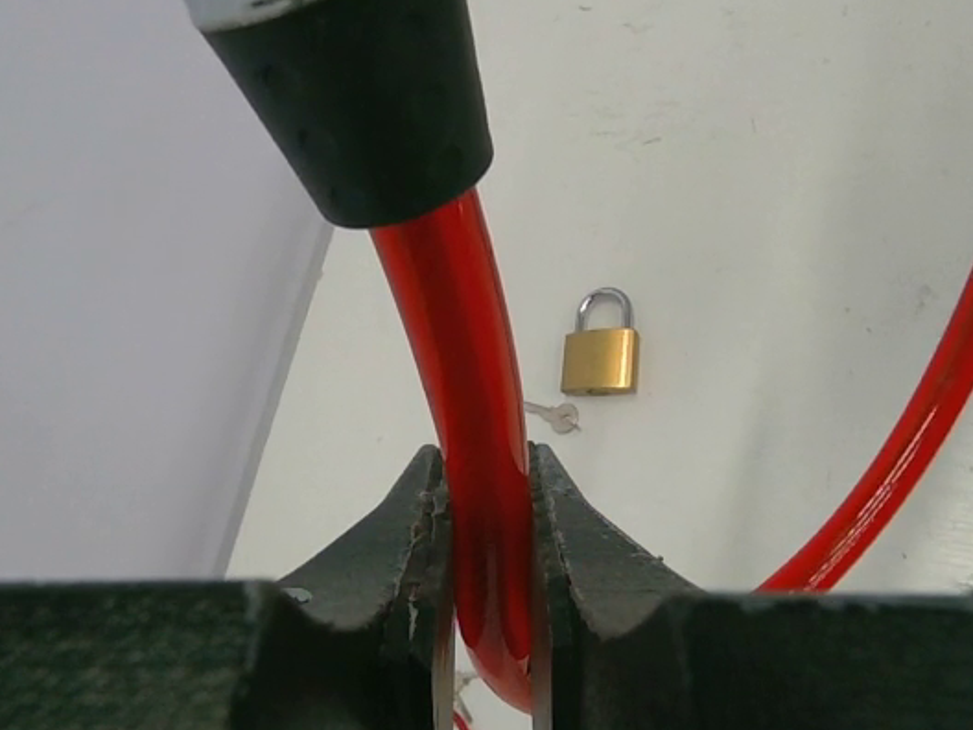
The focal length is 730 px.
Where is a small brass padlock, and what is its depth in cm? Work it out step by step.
Position in the image: (597, 356)
Edge pixels: (566, 341), (638, 341)
Span in pixels = 638 - 566 = 72 px
Real span ≈ 4.6 cm
Distance = focal length × real span / span in pixels = 730 × 4.6 / 72 = 46.6 cm
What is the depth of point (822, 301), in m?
0.411
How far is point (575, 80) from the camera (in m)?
0.553
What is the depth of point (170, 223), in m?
0.552
